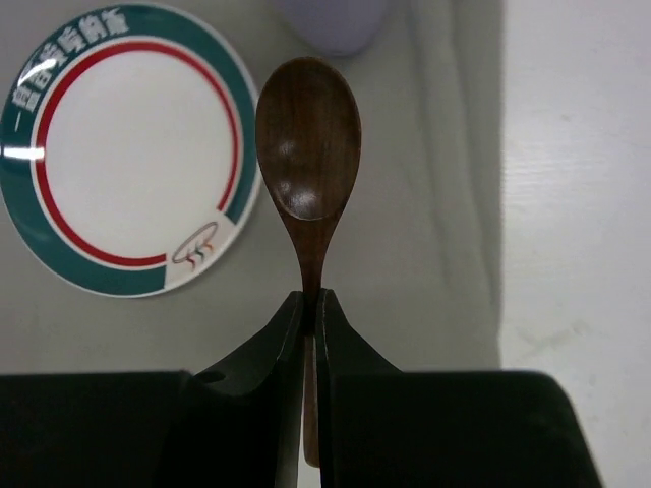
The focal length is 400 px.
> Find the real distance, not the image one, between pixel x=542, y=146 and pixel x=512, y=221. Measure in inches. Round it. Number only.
2
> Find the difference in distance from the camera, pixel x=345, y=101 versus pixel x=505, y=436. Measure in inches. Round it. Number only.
4
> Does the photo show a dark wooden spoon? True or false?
True
